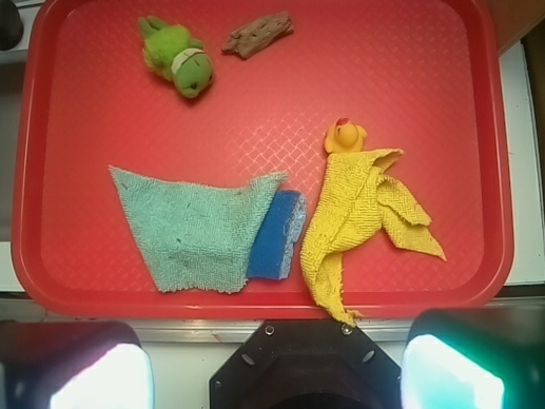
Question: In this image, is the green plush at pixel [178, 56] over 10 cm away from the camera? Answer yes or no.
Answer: Yes.

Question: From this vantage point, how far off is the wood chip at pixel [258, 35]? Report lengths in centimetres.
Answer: 30.9 cm.

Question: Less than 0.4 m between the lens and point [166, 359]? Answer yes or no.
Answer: Yes.

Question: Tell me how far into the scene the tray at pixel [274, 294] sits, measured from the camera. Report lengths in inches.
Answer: 11.2 in.

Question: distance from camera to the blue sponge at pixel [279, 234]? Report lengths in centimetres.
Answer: 27.7 cm.

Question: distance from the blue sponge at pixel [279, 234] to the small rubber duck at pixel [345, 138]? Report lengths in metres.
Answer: 0.094 m.

